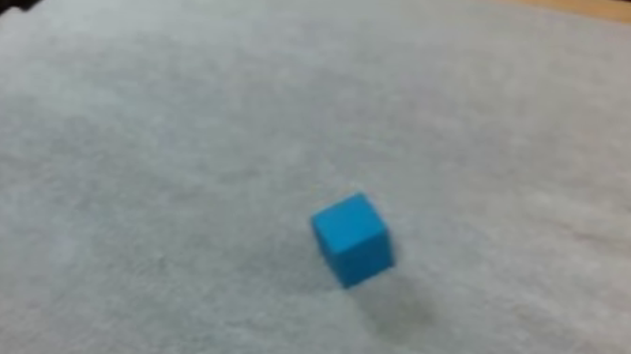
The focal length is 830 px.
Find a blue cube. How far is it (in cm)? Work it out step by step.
Pixel: (352, 234)
Edge pixels: (336, 205), (372, 275)
Apparent size = sqrt((372 - 336)**2 + (275 - 205)**2) = 79 px
True size ~ 5.4 cm
Depth = focal length * true size / apparent size = 830 * 5.4 / 79 = 56.7 cm
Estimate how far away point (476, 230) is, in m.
0.59
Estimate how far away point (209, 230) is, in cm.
62.8
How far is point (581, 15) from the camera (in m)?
0.71
